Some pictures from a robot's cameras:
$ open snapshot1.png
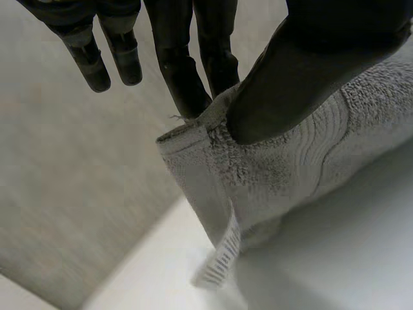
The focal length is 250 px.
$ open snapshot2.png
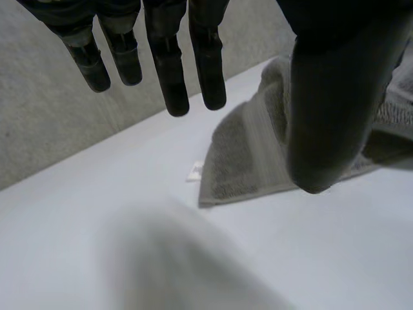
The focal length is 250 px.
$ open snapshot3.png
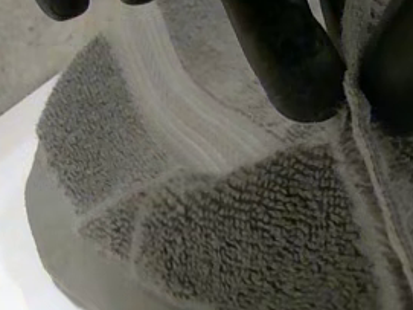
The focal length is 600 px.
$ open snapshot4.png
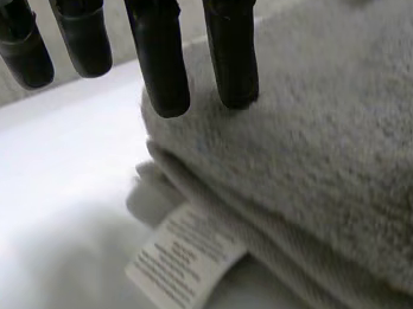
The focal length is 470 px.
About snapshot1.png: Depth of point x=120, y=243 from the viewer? 0.63 metres
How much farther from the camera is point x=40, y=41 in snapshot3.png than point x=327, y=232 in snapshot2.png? 0.43 metres
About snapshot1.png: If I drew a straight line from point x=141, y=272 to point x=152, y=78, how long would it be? 0.45 metres
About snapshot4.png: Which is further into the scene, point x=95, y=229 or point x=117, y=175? Point x=117, y=175
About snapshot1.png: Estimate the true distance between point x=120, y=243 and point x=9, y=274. 0.23 metres
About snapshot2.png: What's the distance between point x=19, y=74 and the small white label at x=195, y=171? 0.45 metres
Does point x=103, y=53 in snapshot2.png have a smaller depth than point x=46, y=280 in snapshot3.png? No
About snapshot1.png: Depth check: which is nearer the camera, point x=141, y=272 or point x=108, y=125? Point x=141, y=272
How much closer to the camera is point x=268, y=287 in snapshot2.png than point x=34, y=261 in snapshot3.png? 0.11 metres
